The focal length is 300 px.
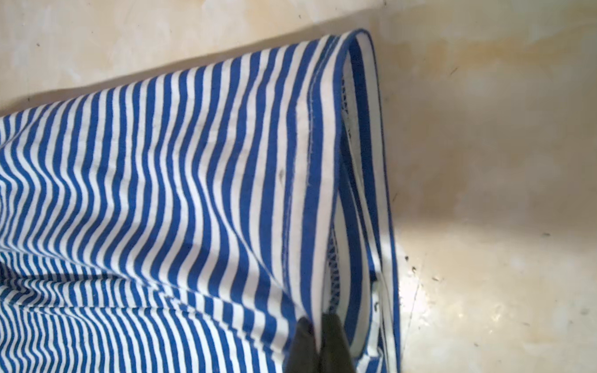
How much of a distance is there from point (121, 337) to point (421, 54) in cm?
23.3

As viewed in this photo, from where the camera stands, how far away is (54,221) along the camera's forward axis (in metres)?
0.197

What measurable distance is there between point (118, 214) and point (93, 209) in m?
0.019

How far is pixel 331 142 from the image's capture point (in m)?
0.101

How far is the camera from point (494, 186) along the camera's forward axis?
0.112m

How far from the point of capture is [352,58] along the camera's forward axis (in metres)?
0.116

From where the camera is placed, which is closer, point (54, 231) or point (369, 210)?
point (369, 210)

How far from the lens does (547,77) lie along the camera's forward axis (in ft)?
0.322

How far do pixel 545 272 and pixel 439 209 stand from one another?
0.147 feet

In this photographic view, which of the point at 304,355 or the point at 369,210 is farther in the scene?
the point at 369,210

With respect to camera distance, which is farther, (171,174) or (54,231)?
(54,231)

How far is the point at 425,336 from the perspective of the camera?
13.6 cm

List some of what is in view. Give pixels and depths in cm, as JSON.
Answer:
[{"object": "hem", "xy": [330, 169], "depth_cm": 10.0}]

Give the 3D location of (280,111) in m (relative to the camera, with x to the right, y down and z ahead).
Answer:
(-0.007, -0.030, 0.125)

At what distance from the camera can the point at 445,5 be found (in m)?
0.105

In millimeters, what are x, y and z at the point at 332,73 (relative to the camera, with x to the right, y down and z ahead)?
(12, -37, 102)

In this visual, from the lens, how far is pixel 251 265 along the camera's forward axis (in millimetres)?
149

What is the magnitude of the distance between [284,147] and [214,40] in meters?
0.063
